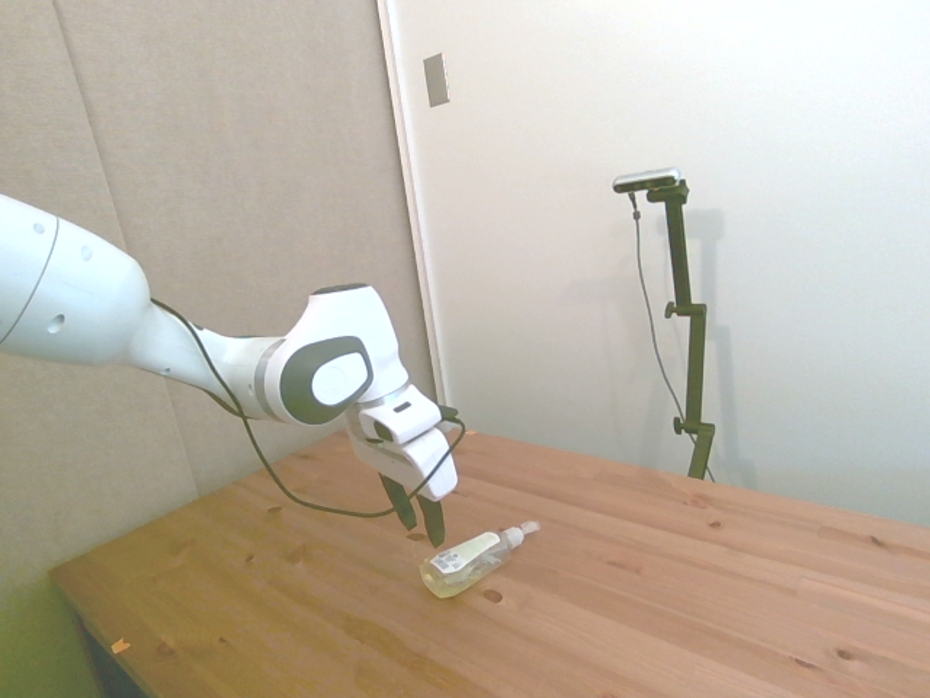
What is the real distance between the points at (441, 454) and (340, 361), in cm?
15.7
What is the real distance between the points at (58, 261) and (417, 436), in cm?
37.3
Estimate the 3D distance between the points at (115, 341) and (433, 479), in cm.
34.3
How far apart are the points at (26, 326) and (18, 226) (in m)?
0.069
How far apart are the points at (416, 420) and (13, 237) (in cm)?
38.7
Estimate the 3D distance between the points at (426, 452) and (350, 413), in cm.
10.6
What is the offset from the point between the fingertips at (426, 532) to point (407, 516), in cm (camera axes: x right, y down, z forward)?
-2.7, -1.7, 1.3
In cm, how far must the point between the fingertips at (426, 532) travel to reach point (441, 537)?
3.7
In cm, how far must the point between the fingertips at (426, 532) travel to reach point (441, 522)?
4.9
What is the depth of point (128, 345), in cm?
47.4
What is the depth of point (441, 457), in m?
0.650
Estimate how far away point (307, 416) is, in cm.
58.2
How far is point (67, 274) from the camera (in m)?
0.411
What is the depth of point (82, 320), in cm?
42.3
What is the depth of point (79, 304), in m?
0.418
